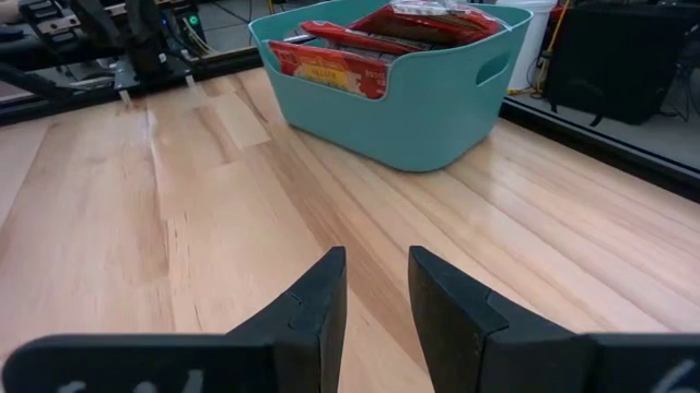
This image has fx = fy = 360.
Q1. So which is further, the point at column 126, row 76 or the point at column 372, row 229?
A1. the point at column 126, row 76

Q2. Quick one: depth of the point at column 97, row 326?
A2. 0.237m

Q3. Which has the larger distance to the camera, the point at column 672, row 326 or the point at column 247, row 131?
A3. the point at column 247, row 131

